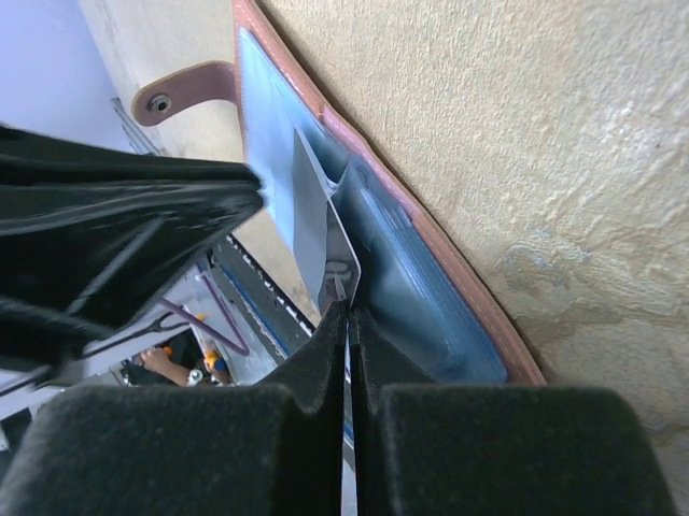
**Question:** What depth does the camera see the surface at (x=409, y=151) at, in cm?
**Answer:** 10.8

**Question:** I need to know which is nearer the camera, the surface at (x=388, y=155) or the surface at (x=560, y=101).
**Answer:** surface at (x=560, y=101)

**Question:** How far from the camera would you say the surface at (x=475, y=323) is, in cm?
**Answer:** 10.7

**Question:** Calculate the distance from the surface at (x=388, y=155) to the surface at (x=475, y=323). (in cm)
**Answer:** 5.1

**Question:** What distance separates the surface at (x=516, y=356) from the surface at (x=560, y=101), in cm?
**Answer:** 5.7

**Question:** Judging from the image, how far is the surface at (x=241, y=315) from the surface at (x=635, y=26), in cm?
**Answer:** 41.2

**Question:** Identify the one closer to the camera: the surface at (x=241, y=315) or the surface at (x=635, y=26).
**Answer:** surface at (x=635, y=26)

